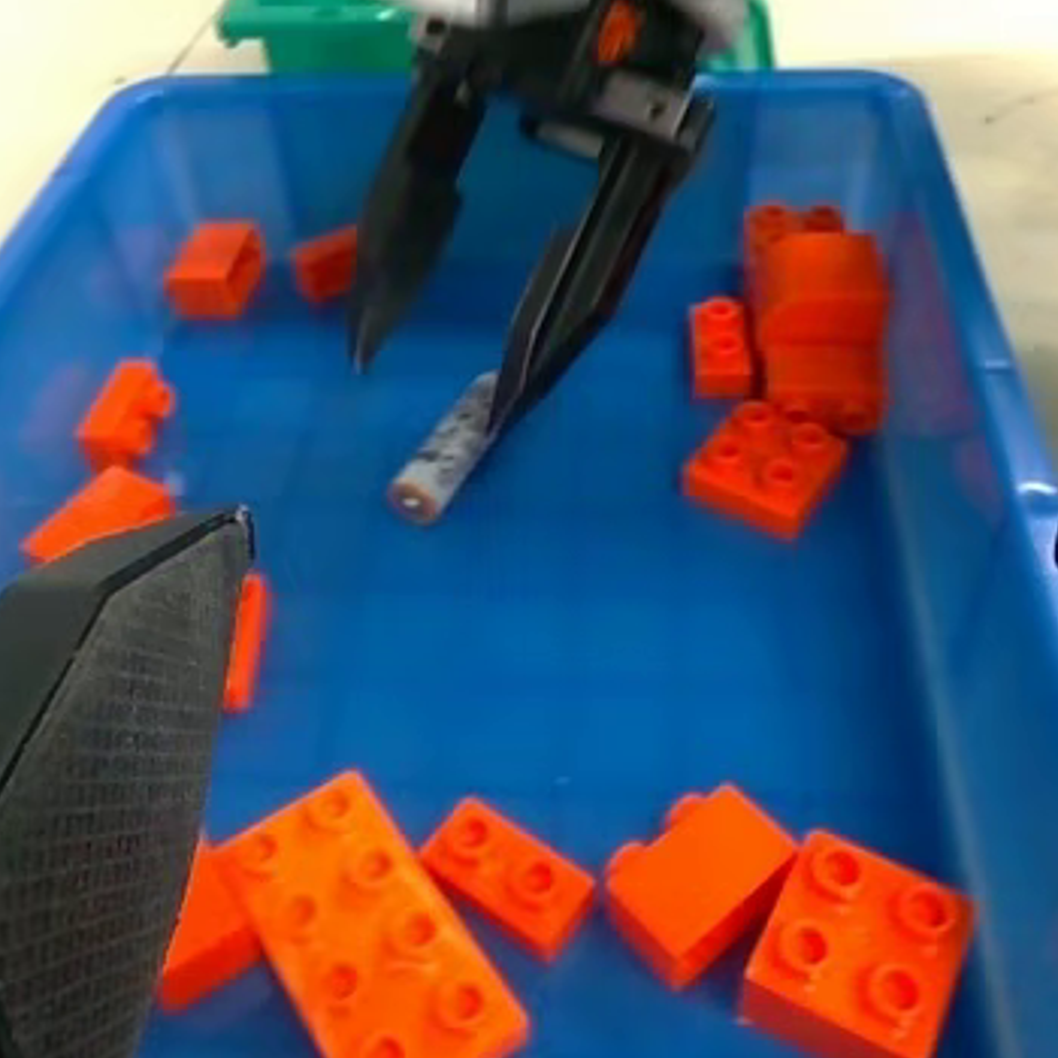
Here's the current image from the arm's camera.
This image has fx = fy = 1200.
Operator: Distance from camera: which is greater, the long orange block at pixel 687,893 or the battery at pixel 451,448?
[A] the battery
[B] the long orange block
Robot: A
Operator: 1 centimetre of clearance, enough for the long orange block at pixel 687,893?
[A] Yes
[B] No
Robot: B
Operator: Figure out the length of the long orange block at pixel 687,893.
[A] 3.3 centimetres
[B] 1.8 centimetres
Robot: A
